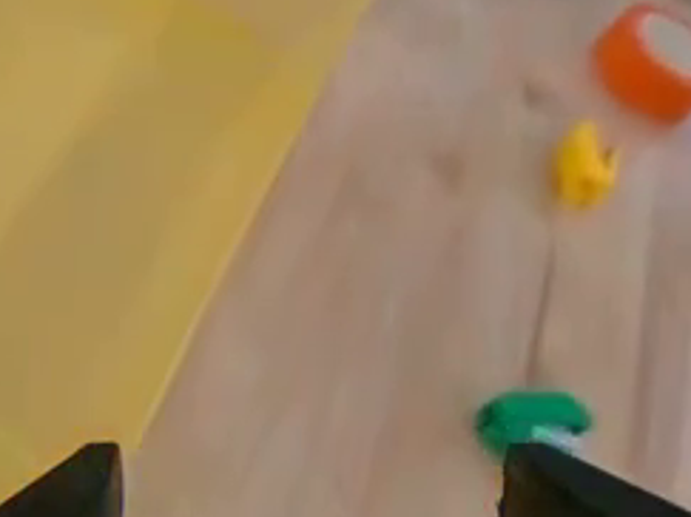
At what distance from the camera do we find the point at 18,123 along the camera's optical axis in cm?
30.4

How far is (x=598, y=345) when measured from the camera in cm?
38.2

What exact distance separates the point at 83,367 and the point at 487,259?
0.584 feet

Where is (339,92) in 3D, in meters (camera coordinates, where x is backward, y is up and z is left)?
(-0.396, 0.070, 0.004)

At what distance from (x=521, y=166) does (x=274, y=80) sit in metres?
0.122

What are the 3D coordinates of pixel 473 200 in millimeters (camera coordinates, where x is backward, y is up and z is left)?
(-397, 24, -52)

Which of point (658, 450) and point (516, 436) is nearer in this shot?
point (516, 436)

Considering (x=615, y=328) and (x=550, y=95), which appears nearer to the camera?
(x=615, y=328)

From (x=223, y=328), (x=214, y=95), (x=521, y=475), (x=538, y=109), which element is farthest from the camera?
(x=538, y=109)

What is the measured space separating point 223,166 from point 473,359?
0.116m

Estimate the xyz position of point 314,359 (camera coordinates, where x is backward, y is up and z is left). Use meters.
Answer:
(-0.311, -0.034, 0.011)

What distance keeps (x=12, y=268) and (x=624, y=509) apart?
22.6 cm

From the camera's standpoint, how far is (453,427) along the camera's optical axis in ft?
1.060

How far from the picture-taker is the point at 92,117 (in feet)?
1.053

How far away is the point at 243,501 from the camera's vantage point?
268 mm

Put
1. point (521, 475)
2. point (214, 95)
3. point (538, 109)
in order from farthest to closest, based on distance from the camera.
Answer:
1. point (538, 109)
2. point (214, 95)
3. point (521, 475)

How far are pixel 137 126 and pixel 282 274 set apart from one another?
7.5 centimetres

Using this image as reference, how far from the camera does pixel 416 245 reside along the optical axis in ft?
1.201

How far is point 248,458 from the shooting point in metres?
0.277

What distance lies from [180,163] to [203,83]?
0.044m

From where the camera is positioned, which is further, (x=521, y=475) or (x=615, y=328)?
(x=615, y=328)

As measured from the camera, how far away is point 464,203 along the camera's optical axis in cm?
39.3

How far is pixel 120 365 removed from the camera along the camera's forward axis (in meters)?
0.272
